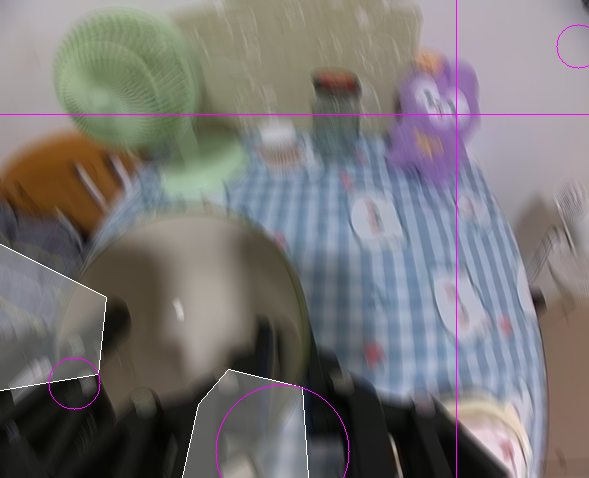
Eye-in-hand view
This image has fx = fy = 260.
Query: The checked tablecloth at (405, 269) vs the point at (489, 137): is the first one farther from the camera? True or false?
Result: False.
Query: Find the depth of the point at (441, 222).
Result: 33.8 cm.
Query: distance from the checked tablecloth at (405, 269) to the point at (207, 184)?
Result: 31.9 cm.
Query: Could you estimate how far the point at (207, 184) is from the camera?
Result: 40.3 cm.
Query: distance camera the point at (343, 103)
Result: 34.4 cm.
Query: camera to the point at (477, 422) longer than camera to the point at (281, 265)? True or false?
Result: True.
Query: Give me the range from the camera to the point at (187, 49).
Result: 21.1 cm.
